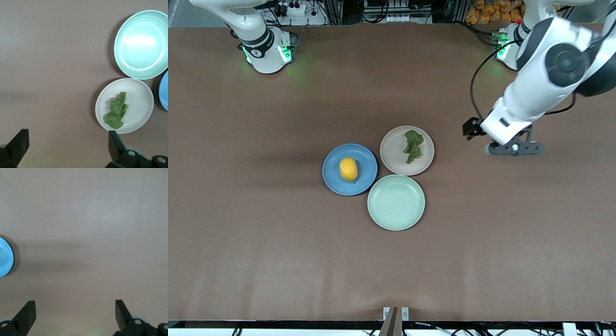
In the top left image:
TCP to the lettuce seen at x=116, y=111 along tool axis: 26 cm
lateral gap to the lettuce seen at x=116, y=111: 13 cm right
